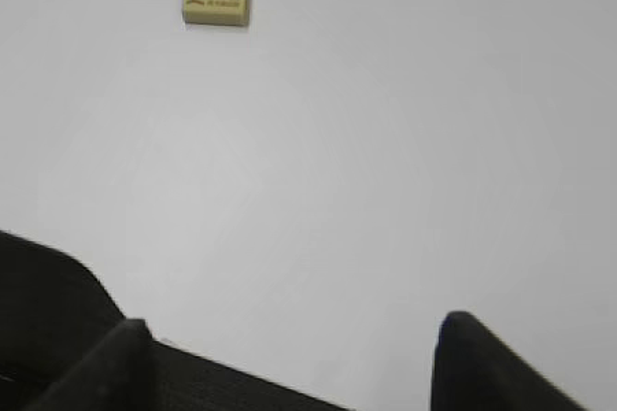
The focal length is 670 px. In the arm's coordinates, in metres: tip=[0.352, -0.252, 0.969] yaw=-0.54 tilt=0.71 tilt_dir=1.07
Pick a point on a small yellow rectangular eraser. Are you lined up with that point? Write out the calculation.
Small yellow rectangular eraser: at (214, 0)
Where the gripper would land if lowered straight down: (305, 398)
Error right in the image ~ -0.043 m
Error up in the image ~ 0.194 m
Image right, in the arm's axes = (cos(yaw), sin(yaw)) = (cos(-0.54), sin(-0.54)) = (0.858, -0.514)
Image up, in the arm's axes = (-sin(yaw), cos(yaw)) = (0.514, 0.858)
Move = error right * image right + error up * image up = -0.043 * (0.858, -0.514) + 0.194 * (0.514, 0.858) = (0.063, 0.189) m
Target = tip + move = (0.352, -0.252) + (0.063, 0.189) = (0.415, -0.063) m
Length of the move = sqrt(0.063**2 + 0.189**2) = 0.199 m
Lined up (within 0.02 m)? 0.199 >= 0.02, so no
